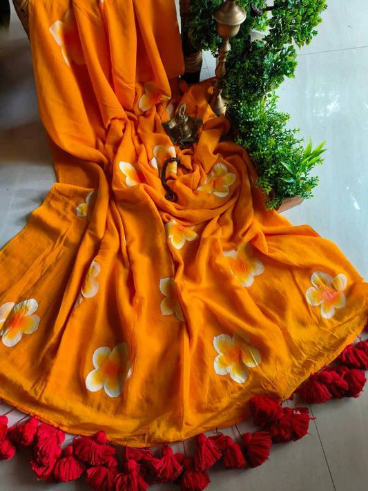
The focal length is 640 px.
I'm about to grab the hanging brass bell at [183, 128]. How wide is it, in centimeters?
Maybe 7.6 cm.
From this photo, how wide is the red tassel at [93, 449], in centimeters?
About 5.4 cm across.
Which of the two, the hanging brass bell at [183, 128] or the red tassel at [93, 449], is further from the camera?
My answer is the hanging brass bell.
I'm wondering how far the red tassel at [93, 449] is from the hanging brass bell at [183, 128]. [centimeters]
The distance is about 61.3 cm.
